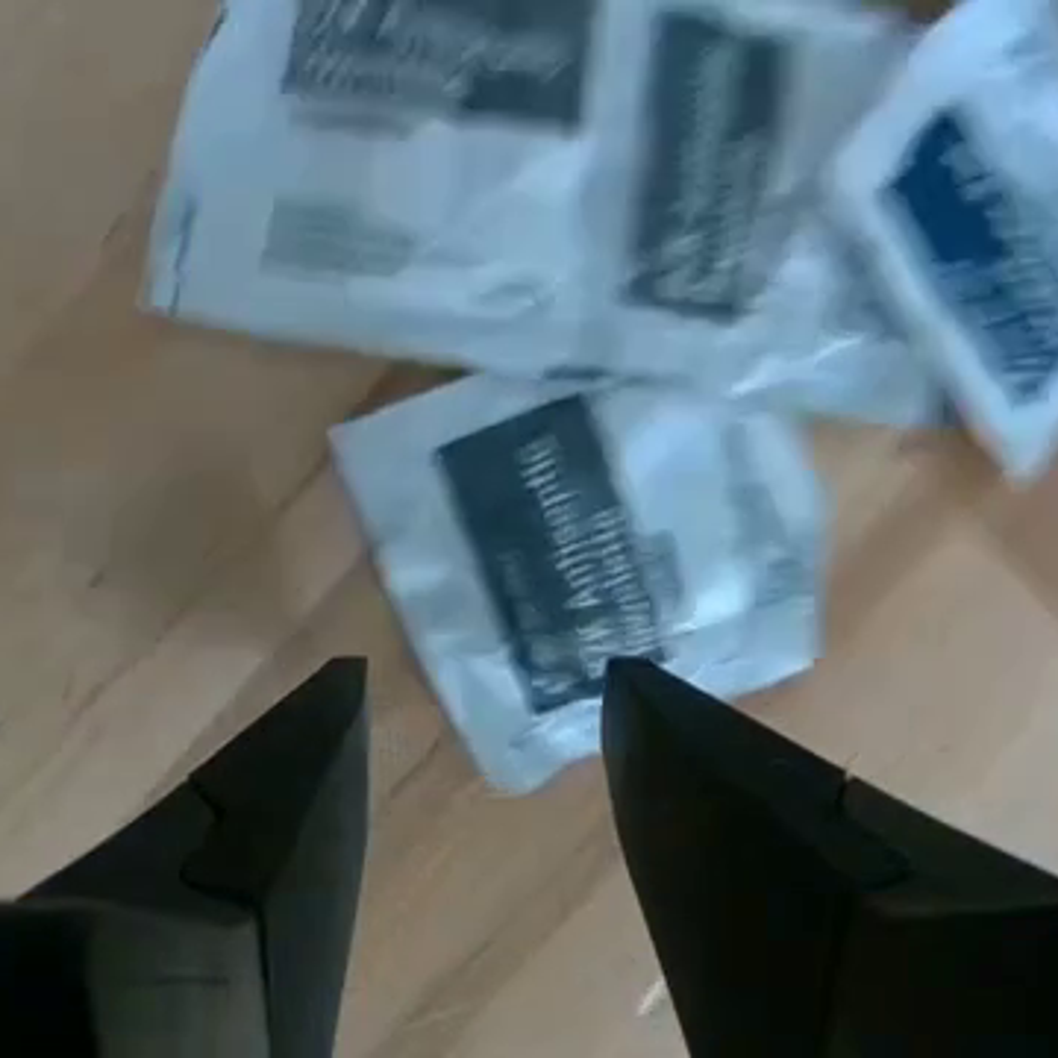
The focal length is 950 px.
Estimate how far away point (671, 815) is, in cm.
8.5
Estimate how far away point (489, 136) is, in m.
0.109
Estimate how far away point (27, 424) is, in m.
0.108
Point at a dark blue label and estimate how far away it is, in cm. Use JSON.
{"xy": [583, 559], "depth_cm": 11.8}
